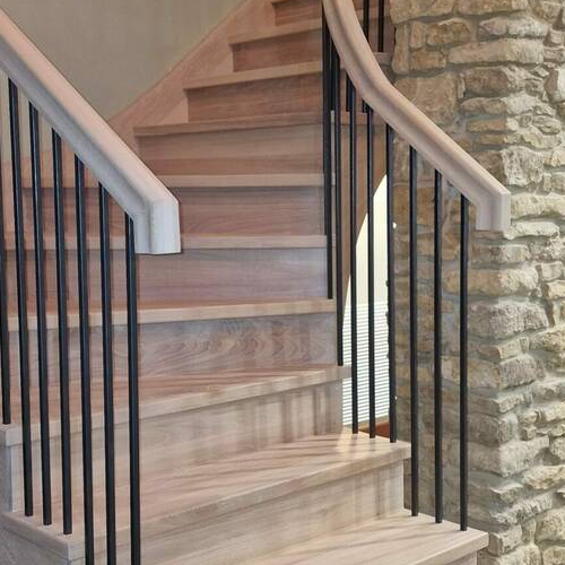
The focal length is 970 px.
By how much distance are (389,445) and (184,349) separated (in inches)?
23.9

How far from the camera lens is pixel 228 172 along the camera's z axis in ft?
11.0

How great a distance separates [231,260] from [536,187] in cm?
95

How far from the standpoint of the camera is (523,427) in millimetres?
2989

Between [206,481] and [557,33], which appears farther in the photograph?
[557,33]

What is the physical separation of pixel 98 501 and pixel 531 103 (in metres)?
1.73

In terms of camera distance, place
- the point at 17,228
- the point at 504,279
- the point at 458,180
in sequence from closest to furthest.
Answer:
the point at 17,228 < the point at 458,180 < the point at 504,279

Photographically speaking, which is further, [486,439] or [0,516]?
[486,439]

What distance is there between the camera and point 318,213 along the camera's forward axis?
304cm

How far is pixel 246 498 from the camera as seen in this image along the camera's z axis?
7.07ft

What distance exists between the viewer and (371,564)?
2.20m

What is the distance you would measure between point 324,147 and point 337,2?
17.1 inches

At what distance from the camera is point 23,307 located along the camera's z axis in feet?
6.74

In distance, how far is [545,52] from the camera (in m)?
2.94

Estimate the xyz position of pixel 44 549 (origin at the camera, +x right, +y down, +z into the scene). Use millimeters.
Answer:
(-481, 541, 1932)

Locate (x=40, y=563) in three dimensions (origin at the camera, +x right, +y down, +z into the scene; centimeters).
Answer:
(-50, 58, 196)

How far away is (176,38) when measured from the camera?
3970 mm

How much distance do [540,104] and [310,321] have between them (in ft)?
3.17

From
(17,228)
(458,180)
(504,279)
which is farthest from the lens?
(504,279)

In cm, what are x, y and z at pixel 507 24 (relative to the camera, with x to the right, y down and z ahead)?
(66, -75, 284)

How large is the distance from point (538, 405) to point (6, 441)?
173 cm

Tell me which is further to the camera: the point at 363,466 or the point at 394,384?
the point at 394,384

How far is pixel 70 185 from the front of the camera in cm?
332
